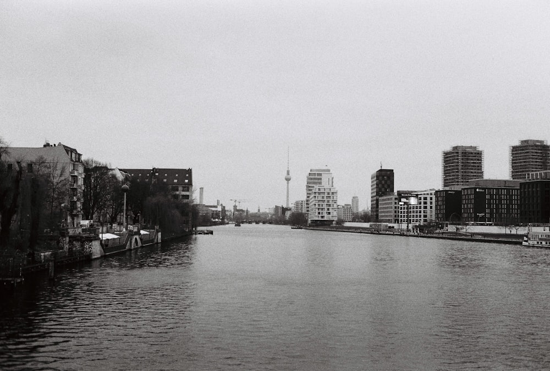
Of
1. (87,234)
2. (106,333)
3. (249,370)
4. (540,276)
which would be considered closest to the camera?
(249,370)

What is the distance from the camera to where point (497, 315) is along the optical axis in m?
29.9

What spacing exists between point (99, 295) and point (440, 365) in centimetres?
2243

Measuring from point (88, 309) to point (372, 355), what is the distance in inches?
642

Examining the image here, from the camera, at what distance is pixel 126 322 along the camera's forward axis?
1045 inches

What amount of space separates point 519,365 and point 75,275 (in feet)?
116

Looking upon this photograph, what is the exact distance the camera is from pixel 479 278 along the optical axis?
47.6 metres

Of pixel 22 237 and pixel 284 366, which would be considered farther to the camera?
pixel 22 237

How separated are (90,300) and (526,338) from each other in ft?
78.5

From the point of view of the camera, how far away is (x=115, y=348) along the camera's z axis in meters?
21.8

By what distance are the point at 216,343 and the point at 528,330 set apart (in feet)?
50.4

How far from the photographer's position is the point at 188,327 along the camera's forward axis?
25812mm

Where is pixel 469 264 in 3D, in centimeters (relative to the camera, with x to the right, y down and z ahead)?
(2282, 923, 6262)

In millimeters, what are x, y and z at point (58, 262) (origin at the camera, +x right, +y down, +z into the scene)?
(-19790, 7023, 48656)

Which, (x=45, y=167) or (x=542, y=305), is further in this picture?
(x=45, y=167)

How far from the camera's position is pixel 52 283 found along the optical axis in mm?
38562

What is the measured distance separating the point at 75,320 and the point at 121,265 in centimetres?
2878

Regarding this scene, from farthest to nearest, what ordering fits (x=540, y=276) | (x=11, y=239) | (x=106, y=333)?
(x=540, y=276)
(x=11, y=239)
(x=106, y=333)

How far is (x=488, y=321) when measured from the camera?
28.2 metres

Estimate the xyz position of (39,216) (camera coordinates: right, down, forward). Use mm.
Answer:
(-19935, 2652, 45125)

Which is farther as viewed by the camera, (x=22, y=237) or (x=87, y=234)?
(x=87, y=234)

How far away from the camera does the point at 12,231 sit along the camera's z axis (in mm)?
43031

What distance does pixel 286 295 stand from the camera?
118 feet
